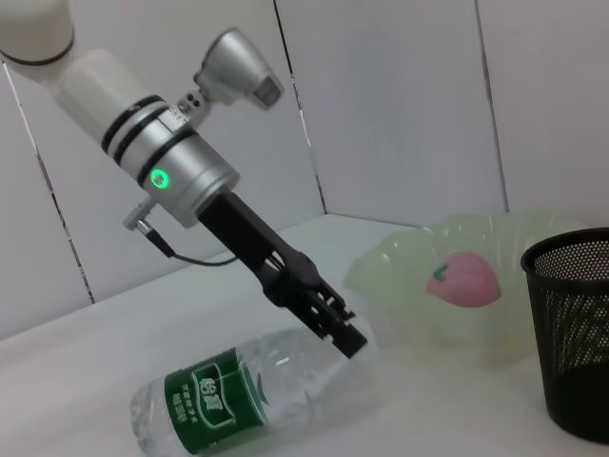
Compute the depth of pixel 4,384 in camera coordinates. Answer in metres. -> approximately 0.620 metres
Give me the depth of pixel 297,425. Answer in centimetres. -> approximately 41.9 centimetres
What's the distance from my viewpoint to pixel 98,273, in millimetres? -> approximately 840 millimetres
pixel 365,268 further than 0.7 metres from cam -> no
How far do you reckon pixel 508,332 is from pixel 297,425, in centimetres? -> approximately 18.5 centimetres
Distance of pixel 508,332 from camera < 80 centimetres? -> yes
